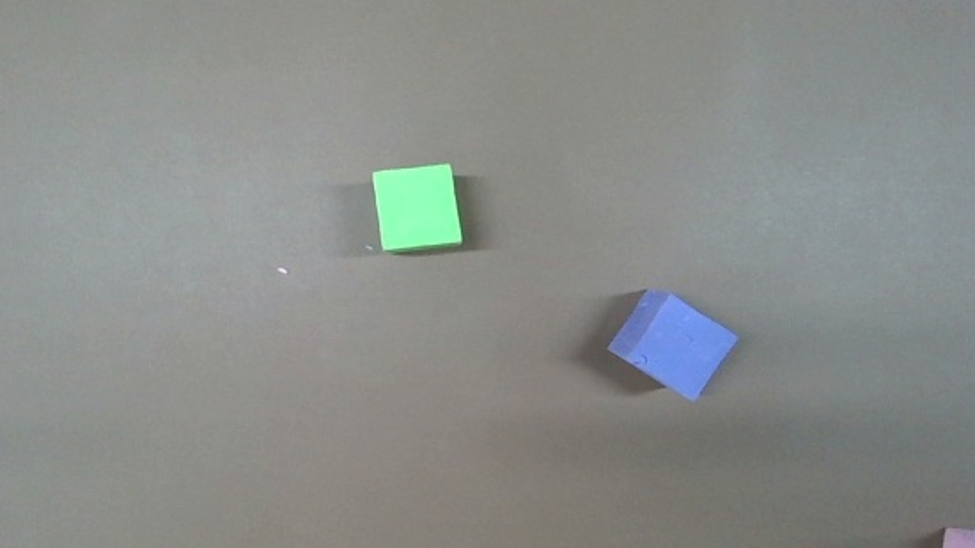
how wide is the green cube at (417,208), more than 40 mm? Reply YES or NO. YES.
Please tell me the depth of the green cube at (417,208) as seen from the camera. 51.4 cm.
